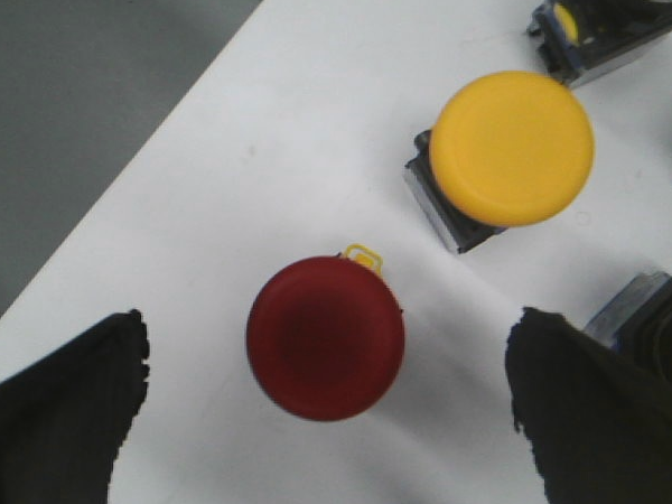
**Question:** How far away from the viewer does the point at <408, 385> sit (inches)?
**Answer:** approx. 8.0 inches

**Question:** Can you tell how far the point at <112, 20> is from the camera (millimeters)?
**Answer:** approx. 1006 millimeters

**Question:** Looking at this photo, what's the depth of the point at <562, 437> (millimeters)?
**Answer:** approx. 94 millimeters

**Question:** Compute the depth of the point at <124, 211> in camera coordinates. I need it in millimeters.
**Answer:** approx. 212 millimeters

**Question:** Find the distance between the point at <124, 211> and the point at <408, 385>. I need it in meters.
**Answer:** approx. 0.126 meters

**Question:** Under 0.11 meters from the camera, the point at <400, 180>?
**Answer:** no

